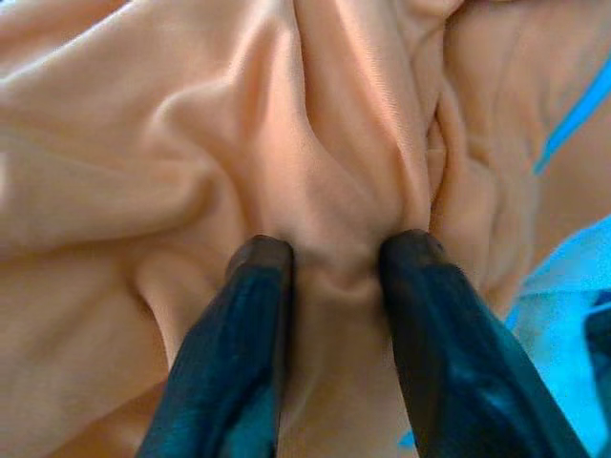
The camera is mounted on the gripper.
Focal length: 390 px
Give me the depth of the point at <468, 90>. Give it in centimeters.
11.1 cm
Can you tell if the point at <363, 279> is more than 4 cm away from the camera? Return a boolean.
True
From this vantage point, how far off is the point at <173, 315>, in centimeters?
9.1 cm
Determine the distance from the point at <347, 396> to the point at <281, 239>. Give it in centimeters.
4.1 cm
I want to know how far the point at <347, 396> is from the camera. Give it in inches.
3.7 in
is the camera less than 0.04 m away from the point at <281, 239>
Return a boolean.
False
